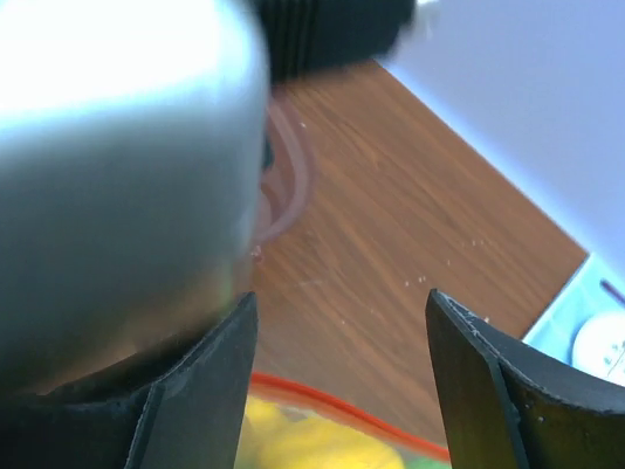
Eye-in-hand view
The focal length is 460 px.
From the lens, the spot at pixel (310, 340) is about 19 in away.
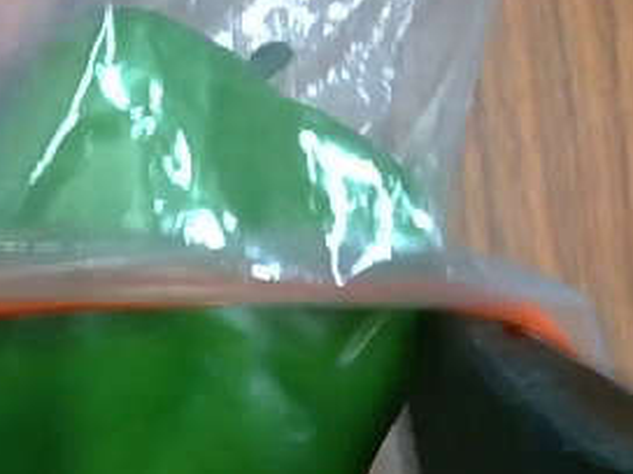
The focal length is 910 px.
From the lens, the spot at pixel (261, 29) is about 7 in away.
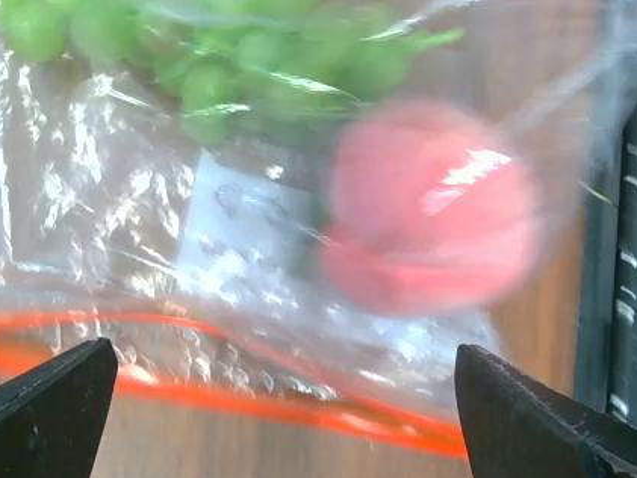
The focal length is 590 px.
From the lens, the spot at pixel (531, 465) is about 4 in away.
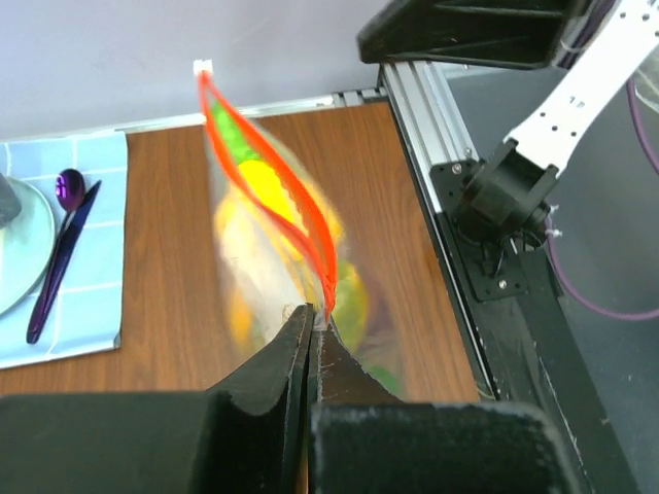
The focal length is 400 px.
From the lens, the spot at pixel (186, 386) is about 17 in away.
